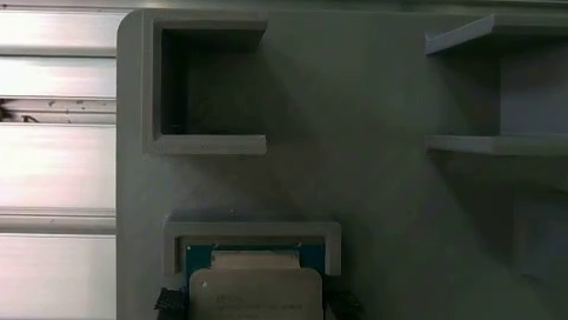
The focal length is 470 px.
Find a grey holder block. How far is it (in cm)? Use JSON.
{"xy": [548, 59], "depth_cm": 13.9}
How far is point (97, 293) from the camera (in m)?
0.17
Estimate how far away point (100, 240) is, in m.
0.17
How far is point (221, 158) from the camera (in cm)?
16.1
